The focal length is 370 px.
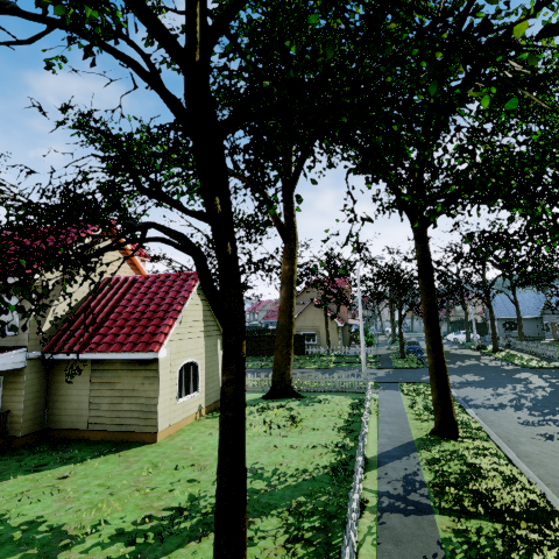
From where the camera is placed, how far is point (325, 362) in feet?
120

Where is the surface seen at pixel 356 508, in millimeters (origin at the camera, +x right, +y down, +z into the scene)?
(1685, 4926, 8437)

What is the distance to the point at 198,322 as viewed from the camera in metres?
17.8

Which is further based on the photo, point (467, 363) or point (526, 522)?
point (467, 363)

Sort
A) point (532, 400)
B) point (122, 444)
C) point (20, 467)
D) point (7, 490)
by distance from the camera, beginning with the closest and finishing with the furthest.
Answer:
point (7, 490), point (20, 467), point (122, 444), point (532, 400)

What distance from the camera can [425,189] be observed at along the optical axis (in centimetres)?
1867

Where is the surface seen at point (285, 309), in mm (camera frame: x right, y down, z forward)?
(382, 1666, 21884)

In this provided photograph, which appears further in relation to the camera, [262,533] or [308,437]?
[308,437]

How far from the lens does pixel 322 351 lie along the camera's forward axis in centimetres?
4228

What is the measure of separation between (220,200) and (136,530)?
734 cm

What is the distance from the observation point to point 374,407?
1885 cm

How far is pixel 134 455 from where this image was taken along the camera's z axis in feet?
42.7

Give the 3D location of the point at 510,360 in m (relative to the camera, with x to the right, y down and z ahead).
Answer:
(21.09, 7.28, 34.21)

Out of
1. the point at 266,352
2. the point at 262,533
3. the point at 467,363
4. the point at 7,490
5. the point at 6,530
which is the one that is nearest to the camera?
the point at 262,533

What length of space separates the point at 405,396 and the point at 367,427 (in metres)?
7.22

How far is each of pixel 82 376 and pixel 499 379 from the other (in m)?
25.1

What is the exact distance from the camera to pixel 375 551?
7578 millimetres

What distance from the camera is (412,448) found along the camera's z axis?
12.9 metres

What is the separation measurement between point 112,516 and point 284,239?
1620 centimetres

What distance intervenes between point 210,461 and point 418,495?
20.3ft

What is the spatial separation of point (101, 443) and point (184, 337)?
4803mm

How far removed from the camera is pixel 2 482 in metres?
11.3

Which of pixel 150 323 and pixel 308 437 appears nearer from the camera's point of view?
pixel 308 437
